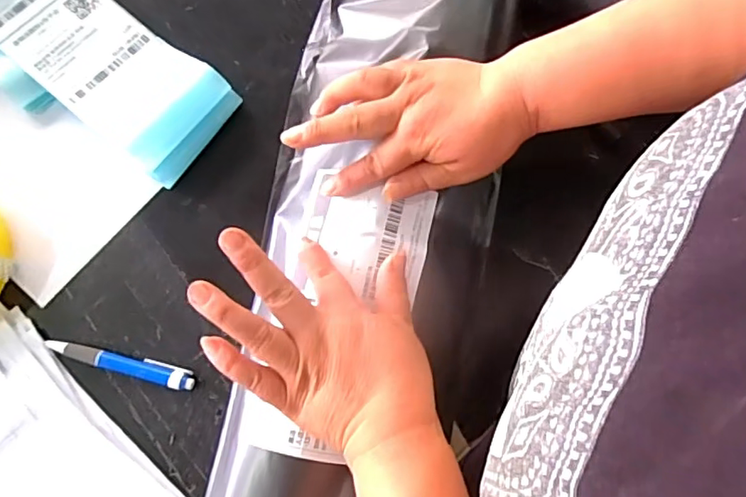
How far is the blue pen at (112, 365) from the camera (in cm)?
45.4
